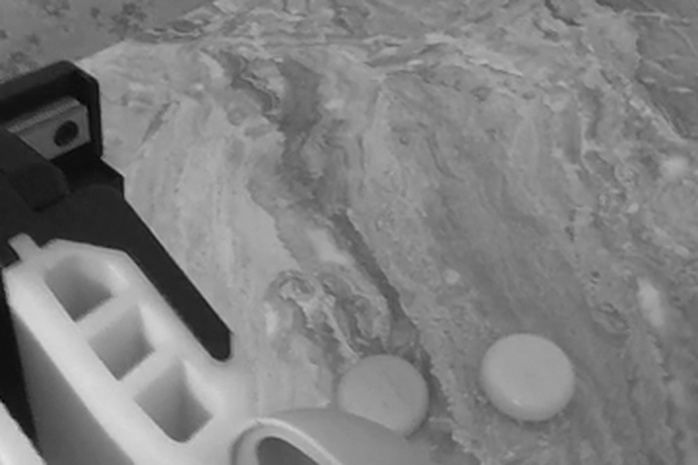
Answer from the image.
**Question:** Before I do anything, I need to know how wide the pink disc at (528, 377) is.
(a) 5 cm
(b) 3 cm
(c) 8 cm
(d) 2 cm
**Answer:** a

